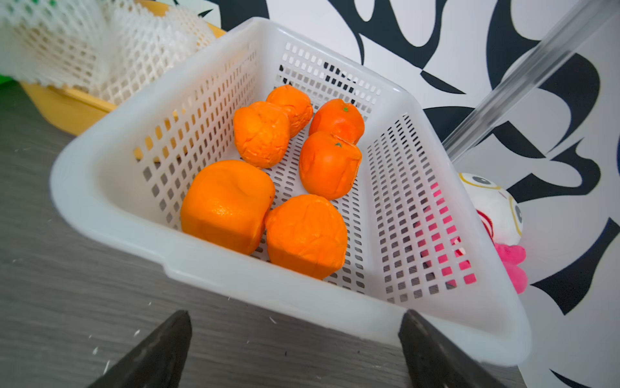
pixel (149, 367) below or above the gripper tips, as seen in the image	Below.
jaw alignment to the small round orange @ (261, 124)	2 inches left, then 2 inches up.
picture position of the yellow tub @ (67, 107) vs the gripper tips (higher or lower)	Higher.
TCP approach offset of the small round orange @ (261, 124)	7 inches.
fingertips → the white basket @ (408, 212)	7 inches.
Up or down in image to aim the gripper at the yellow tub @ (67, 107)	Up.
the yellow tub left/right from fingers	8 inches left.
